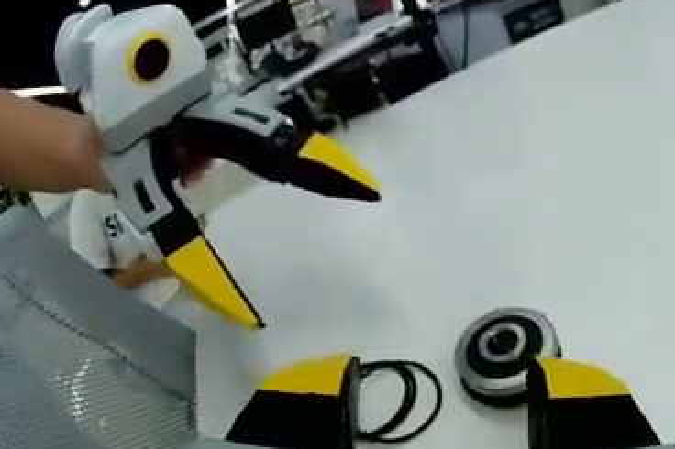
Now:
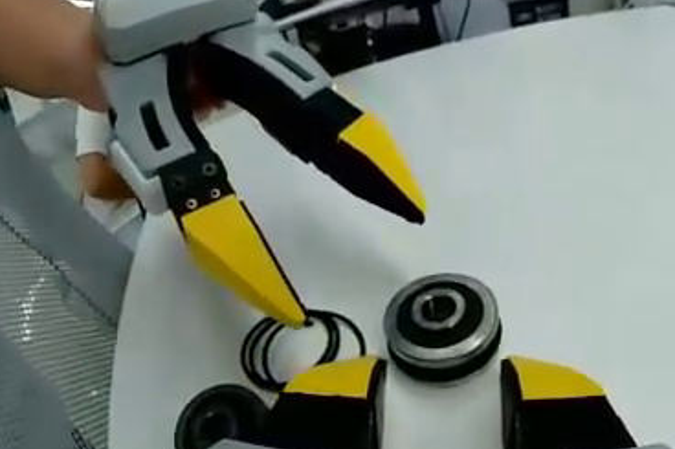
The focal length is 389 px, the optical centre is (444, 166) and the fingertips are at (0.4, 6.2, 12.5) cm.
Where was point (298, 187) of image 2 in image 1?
[342, 243]
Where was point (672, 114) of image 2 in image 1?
out of view
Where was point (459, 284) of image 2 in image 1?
[517, 317]
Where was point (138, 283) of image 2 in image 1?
[203, 358]
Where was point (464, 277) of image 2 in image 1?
[521, 309]
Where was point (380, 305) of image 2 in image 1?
[449, 347]
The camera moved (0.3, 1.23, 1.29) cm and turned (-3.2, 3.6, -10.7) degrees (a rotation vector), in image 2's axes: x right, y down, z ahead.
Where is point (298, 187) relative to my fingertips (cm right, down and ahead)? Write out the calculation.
Same point in image 1: (342, 243)
Lens distortion: too large to triangulate
Estimated depth ≈ 26.1 cm
Right of the camera ≈ -10.3 cm
Down from the camera ≈ 1.5 cm
Offset = (right, down, depth) − fingertips = (-10.3, 1.5, 26.1) − (0.4, 6.2, 12.5) = (-10.7, -4.7, 13.6) cm
Between the fingers? no
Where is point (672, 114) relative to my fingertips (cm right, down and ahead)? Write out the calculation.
Same point in image 1: out of view, so can't triangulate
Estimated depth ≈ 28.0 cm
Right of the camera ≈ 18.9 cm
Down from the camera ≈ -4.3 cm
Offset = (right, down, depth) − fingertips = (18.9, -4.3, 28.0) − (0.4, 6.2, 12.5) = (18.5, -10.5, 15.5) cm
Between the fingers? no
